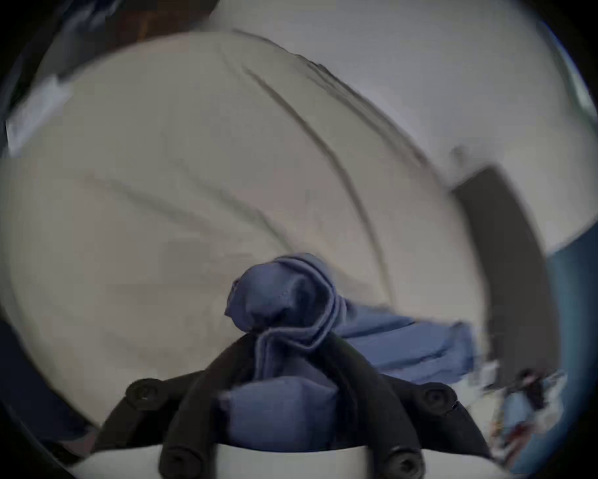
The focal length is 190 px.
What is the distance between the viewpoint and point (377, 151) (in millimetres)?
515

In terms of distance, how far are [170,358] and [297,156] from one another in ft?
1.129

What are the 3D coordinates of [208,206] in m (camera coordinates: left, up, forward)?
(0.107, 0.040, 0.202)

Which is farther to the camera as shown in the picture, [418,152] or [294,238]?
[418,152]

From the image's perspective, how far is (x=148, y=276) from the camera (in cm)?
14.3

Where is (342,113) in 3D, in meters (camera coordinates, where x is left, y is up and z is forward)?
(-0.151, 0.428, 0.536)

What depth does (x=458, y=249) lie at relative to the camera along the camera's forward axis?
0.546 m

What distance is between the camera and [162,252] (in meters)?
0.159

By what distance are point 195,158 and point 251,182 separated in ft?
0.291

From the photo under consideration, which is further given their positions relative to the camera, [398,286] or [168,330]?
[398,286]

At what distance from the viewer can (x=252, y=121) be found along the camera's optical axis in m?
0.304

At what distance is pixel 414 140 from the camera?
3.447 ft

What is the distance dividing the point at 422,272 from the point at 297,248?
30.2 cm

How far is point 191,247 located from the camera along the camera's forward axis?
0.578ft

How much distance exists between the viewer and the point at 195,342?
0.142 metres

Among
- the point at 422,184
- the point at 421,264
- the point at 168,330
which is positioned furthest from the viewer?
the point at 422,184

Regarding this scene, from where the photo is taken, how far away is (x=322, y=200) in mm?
295

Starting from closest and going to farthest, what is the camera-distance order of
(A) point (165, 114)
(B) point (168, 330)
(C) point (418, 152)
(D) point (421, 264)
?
(B) point (168, 330)
(A) point (165, 114)
(D) point (421, 264)
(C) point (418, 152)

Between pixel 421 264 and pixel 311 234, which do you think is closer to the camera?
pixel 311 234

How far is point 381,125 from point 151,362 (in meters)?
1.010

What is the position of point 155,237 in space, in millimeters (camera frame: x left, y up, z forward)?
(151, 2, 160)

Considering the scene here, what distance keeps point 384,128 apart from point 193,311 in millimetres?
965

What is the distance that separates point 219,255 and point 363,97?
4.139 feet
